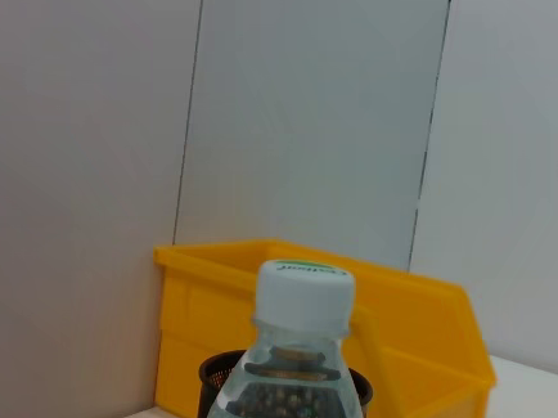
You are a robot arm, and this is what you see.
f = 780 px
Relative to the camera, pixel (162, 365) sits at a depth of 0.576 m.
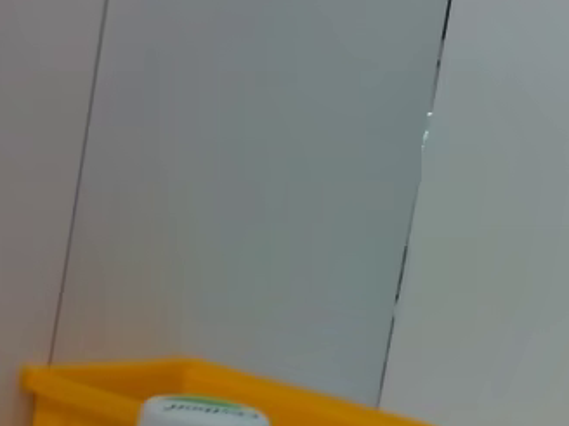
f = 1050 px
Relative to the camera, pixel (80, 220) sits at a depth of 0.576 m.
